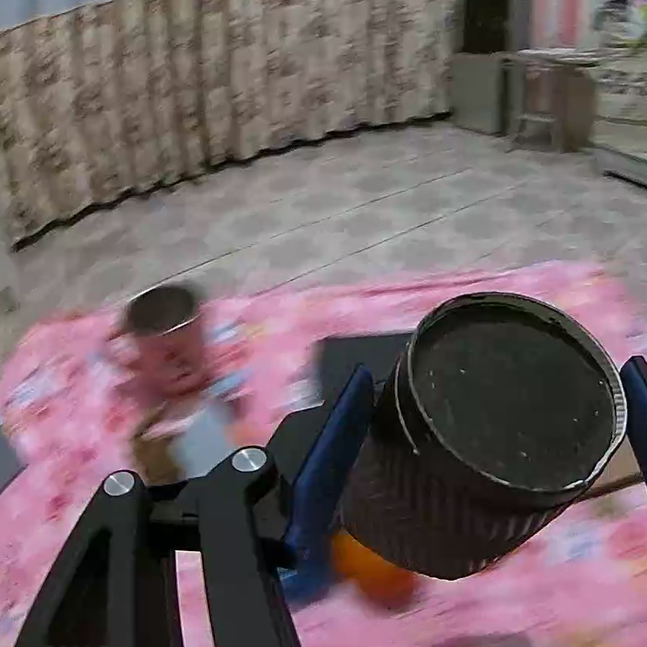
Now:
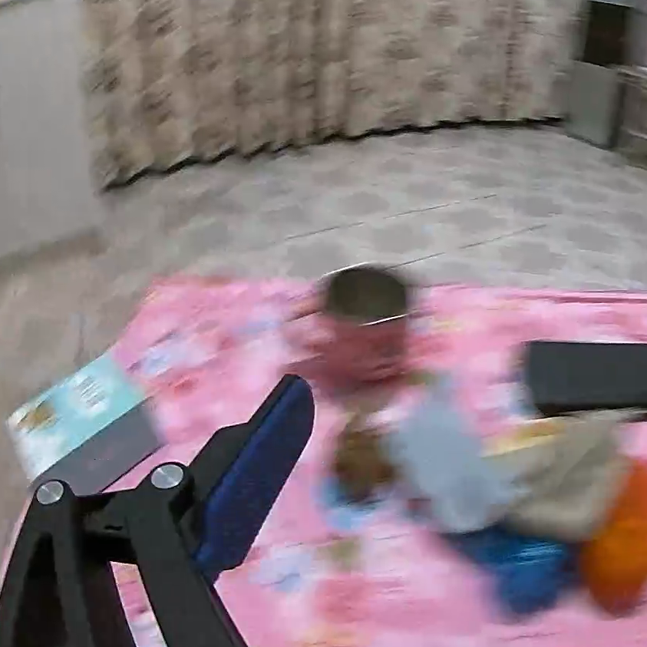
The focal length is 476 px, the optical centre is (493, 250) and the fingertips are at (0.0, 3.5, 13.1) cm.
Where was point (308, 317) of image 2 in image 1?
[120, 337]
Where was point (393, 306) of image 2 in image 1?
[182, 317]
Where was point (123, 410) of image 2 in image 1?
out of view
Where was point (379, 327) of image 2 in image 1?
[167, 337]
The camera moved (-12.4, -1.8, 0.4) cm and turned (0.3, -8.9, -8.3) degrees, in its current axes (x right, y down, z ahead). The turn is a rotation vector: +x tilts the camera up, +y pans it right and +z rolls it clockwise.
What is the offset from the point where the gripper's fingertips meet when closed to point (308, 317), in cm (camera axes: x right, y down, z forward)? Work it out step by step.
In image 1: (120, 337)
Lens distortion: too large to triangulate
Estimated depth ≈ 34.6 cm
Right of the camera ≈ -14.3 cm
Down from the camera ≈ 5.2 cm
Offset = (right, down, depth) − fingertips = (-14.3, 5.2, 34.6) − (0.0, 3.5, 13.1) = (-14.3, 1.7, 21.5) cm
If I closed now, would that point be between the fingertips? no
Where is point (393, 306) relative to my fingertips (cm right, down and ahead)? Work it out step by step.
In image 1: (182, 317)
Lens distortion: too large to triangulate
Estimated depth ≈ 36.2 cm
Right of the camera ≈ -7.8 cm
Down from the camera ≈ 4.4 cm
Offset = (right, down, depth) − fingertips = (-7.8, 4.4, 36.2) − (0.0, 3.5, 13.1) = (-7.8, 0.9, 23.1) cm
If I closed now, would that point be between the fingertips? no
